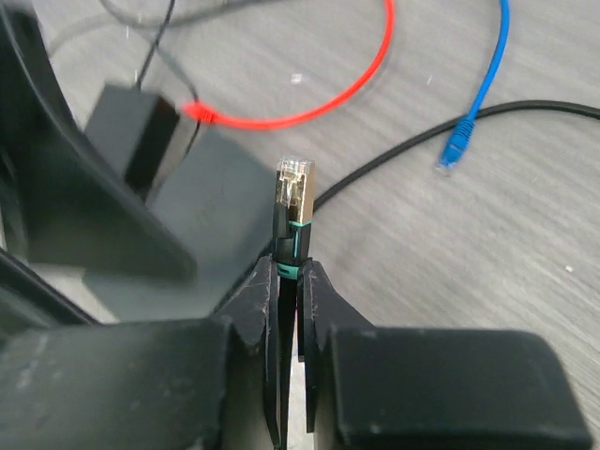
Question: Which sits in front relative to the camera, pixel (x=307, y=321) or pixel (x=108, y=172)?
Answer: pixel (x=307, y=321)

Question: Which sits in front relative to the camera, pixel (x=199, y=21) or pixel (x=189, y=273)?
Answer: pixel (x=189, y=273)

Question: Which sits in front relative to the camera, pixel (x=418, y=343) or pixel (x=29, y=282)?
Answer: pixel (x=418, y=343)

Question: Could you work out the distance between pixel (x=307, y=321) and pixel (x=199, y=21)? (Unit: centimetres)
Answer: 36

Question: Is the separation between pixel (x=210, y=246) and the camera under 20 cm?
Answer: No.

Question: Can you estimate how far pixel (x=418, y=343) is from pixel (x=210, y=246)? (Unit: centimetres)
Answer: 25

